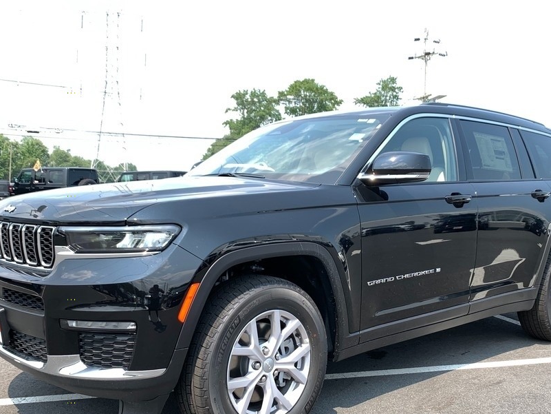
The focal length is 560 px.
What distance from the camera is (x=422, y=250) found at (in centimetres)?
356

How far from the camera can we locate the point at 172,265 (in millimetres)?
2542

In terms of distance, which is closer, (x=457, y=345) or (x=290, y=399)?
(x=290, y=399)

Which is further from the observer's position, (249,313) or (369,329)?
(369,329)

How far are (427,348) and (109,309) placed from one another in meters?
3.08

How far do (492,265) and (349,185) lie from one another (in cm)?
149

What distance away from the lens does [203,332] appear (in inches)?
105

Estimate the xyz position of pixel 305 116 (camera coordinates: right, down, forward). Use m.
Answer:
(0.23, -0.70, 4.40)

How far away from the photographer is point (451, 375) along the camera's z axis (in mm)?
3980

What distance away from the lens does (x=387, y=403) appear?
11.4ft

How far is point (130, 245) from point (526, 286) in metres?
3.34

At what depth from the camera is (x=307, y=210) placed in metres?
3.07

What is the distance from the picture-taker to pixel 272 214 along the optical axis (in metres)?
2.93

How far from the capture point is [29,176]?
1019 inches

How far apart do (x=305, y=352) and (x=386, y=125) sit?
159 cm

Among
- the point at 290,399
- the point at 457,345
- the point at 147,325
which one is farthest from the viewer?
the point at 457,345

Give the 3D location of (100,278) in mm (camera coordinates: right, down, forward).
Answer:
(-780, 318, 2497)

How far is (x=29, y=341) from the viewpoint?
8.94ft

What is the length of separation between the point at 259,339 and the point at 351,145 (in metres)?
1.44

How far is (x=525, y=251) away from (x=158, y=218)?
3.11 m

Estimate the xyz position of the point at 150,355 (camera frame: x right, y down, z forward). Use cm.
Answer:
(-56, 66, 251)

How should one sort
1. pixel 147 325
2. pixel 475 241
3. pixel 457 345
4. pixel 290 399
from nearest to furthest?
pixel 147 325 < pixel 290 399 < pixel 475 241 < pixel 457 345
